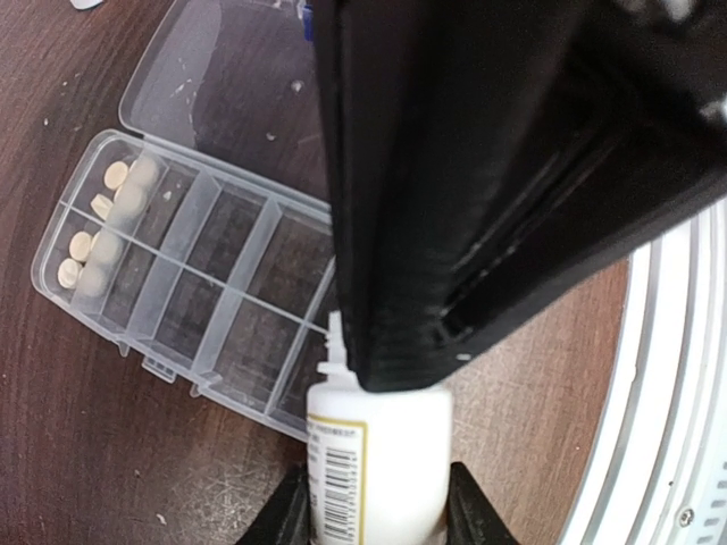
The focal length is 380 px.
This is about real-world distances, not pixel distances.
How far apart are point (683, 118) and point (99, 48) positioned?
221mm

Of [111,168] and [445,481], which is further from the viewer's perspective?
[111,168]

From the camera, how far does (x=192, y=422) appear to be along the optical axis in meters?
0.116

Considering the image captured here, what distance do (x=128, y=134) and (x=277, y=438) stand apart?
13.2cm

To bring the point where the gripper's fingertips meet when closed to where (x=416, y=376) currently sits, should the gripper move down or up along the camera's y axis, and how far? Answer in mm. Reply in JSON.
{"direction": "up", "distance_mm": 38}

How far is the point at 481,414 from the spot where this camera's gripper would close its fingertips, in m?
0.049

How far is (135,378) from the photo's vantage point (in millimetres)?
116

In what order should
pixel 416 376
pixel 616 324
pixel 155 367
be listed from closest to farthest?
pixel 416 376
pixel 155 367
pixel 616 324

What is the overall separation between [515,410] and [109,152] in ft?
0.612

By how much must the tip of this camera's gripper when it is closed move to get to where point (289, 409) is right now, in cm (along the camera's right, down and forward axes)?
(-2.9, -1.2, 2.5)

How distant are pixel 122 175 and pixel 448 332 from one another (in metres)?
0.134

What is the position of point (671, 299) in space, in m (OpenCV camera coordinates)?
(0.137, 0.007, 0.139)

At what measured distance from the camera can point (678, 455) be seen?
0.424 feet

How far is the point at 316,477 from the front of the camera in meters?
0.071

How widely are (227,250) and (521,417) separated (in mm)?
120

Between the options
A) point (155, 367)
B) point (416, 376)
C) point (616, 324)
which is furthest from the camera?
point (616, 324)

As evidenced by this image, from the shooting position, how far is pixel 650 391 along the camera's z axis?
0.132 metres

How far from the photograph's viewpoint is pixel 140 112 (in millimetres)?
128

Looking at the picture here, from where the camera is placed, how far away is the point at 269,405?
0.116 meters

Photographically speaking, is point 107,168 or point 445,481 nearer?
point 445,481

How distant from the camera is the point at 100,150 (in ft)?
0.405

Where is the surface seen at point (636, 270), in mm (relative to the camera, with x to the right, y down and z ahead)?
(114, -6, 139)

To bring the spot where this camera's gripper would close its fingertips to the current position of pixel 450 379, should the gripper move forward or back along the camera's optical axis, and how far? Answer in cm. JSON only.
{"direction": "forward", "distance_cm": 3.3}

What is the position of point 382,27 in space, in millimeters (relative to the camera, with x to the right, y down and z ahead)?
(1, -21, 26)

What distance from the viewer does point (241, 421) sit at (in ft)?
0.387

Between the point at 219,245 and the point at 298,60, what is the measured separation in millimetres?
83
